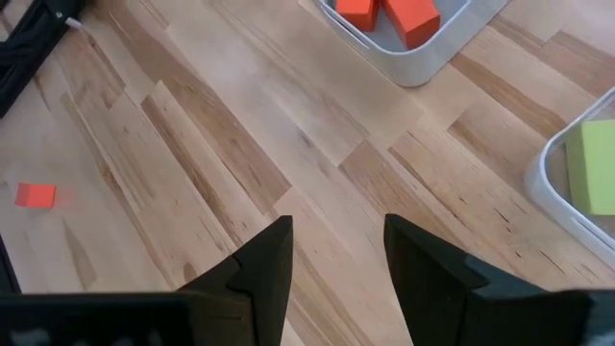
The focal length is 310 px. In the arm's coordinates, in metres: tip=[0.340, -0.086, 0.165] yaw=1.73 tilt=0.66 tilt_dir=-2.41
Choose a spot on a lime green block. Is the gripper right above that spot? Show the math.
Lime green block: pixel (590, 139)
Spot straight below the gripper: (405, 228)
Error right in the picture ≈ 0.123 m
Error up in the picture ≈ 0.056 m
Picture right, in the arm's axes = (cos(yaw), sin(yaw)) = (cos(1.73), sin(1.73)) = (-0.159, 0.987)
Picture up, in the arm's axes = (-sin(yaw), cos(yaw)) = (-0.987, -0.159)
Move = error right * picture right + error up * picture up = 0.123 * (-0.159, 0.987) + 0.056 * (-0.987, -0.159) = (-0.075, 0.112) m
Target = tip + move = (0.340, -0.086) + (-0.075, 0.112) = (0.265, 0.026) m
Length of the move = sqrt((-0.075)^2 + 0.112^2) = 0.135 m
Lined up (within 0.02 m)? 0.135 >= 0.02, so no
